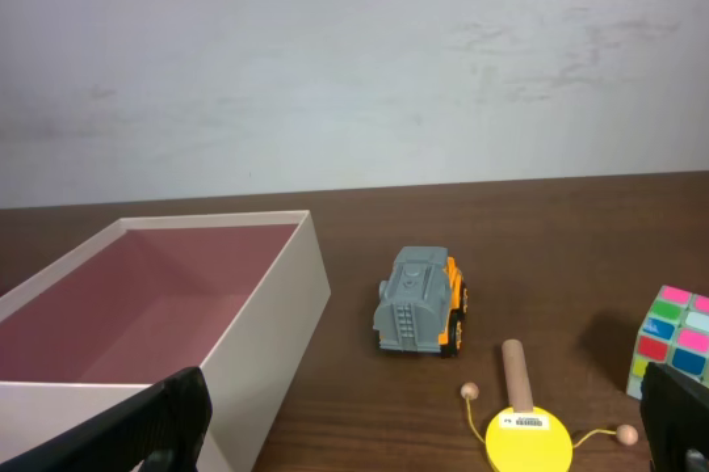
How far am I from the cube at (699, 332), measured at the fingertips in millimeters? No need to be exact. Leave out the unit. -> 234
